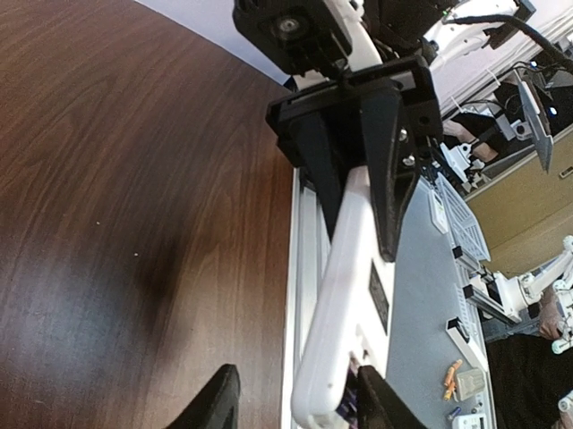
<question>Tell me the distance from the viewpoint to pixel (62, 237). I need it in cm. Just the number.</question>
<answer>18.8</answer>
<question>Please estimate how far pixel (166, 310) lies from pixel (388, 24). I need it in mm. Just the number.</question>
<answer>268</answer>
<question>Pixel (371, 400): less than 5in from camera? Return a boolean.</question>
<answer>true</answer>
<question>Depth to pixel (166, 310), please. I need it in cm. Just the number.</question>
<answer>22.0</answer>
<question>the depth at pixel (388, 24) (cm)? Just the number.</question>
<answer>16.7</answer>
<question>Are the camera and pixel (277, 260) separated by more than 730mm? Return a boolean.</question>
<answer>false</answer>
